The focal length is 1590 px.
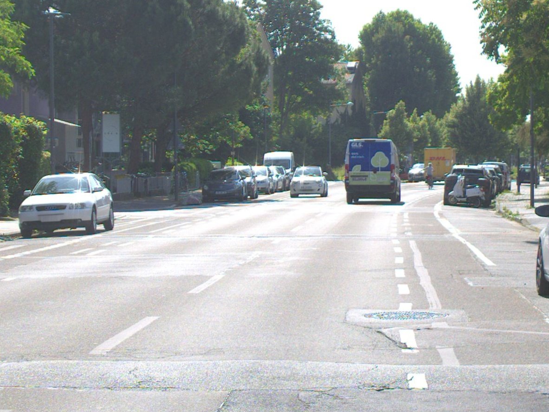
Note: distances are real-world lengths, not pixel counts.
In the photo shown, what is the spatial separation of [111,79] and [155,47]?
341 cm

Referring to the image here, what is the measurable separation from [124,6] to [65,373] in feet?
182

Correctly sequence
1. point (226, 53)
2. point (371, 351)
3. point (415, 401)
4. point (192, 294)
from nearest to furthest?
point (415, 401) < point (371, 351) < point (192, 294) < point (226, 53)

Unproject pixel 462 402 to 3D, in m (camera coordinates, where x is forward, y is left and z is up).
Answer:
(10.19, -1.19, -1.24)

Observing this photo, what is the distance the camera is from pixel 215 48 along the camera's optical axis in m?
70.3

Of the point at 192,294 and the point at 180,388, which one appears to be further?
the point at 192,294

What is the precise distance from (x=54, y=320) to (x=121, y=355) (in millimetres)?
3182

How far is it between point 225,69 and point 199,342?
195 ft

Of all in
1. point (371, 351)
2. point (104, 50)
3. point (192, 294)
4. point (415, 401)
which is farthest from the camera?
point (104, 50)

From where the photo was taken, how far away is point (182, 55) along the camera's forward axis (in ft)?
218

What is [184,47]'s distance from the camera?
216 feet

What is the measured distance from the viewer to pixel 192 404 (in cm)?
995

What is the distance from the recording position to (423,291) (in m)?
19.0

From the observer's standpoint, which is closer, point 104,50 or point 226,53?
point 104,50

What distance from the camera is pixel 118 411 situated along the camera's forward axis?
9.74 metres

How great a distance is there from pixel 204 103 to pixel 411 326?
172 ft

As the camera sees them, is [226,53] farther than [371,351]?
Yes

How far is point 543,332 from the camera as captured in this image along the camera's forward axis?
1410cm

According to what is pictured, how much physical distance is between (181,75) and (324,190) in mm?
14466

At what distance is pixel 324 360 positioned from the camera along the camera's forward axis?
40.1ft

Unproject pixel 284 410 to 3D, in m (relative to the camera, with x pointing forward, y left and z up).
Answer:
(9.70, -0.06, -1.23)

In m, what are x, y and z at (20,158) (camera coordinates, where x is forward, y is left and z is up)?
(48.07, 7.69, 1.44)

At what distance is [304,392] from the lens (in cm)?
1040
